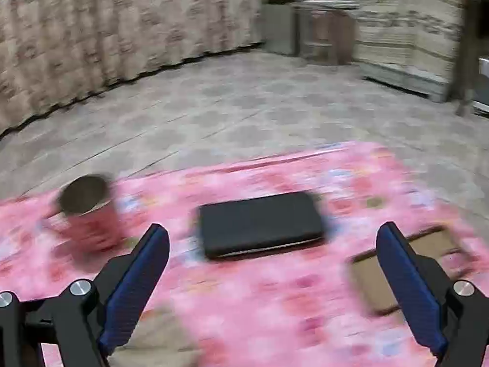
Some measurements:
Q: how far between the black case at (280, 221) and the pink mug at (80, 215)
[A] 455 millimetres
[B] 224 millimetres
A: B
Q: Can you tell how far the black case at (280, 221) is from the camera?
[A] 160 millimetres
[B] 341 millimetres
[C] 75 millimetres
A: B
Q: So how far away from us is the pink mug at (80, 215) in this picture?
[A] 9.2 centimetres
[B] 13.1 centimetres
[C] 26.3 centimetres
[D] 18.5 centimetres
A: C
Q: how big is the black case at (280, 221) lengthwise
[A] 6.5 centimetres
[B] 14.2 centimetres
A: B
